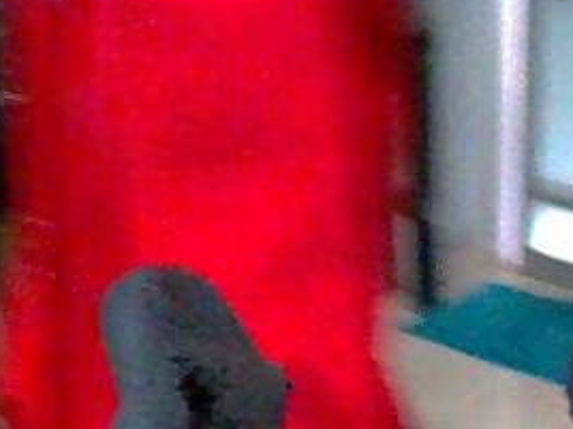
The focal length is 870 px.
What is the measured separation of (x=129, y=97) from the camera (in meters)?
0.20

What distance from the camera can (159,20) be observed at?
192mm

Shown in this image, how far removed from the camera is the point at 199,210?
193 mm

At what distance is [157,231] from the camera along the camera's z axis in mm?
197

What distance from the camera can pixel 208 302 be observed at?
98 mm

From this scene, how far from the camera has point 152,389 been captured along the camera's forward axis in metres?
0.07

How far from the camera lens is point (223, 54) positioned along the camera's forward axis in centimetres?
18.7

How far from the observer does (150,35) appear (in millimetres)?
193
